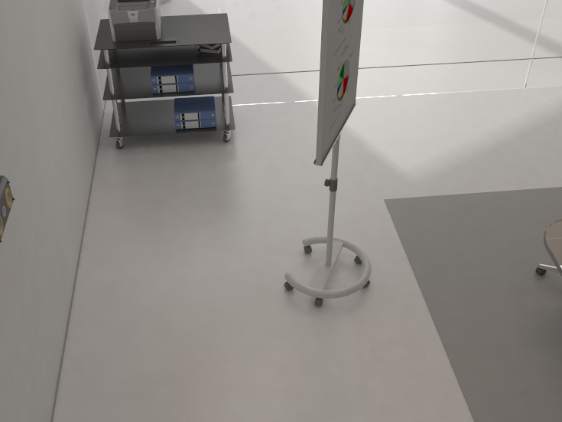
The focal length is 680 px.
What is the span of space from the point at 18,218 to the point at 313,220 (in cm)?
213

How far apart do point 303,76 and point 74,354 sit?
3.20m

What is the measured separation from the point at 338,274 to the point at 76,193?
1784mm

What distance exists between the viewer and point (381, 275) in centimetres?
422

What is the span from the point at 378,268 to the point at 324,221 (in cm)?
57

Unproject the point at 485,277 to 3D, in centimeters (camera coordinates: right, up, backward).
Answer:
(126, -41, -420)

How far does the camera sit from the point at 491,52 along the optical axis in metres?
5.94

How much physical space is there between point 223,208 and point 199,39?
1265mm

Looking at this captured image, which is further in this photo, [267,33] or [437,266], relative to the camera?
[267,33]

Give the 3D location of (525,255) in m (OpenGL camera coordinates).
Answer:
(1.56, -0.28, -4.37)

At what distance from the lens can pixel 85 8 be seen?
5325 mm

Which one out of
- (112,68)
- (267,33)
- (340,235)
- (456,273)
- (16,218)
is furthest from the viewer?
(267,33)

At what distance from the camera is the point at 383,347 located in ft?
12.3

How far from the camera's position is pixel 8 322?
2.80 metres

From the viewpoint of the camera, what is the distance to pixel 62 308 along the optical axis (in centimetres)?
378

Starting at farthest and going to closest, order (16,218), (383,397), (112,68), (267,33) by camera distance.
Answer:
(267,33) > (112,68) > (383,397) > (16,218)

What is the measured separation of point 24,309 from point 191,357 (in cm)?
99

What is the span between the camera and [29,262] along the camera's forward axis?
3185 millimetres

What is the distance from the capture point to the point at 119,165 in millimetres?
5194

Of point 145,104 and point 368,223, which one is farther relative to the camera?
point 145,104

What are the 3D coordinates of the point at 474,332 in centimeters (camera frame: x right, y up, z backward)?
(109, -69, -384)

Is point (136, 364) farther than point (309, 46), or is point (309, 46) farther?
point (309, 46)

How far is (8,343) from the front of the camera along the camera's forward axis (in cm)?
277
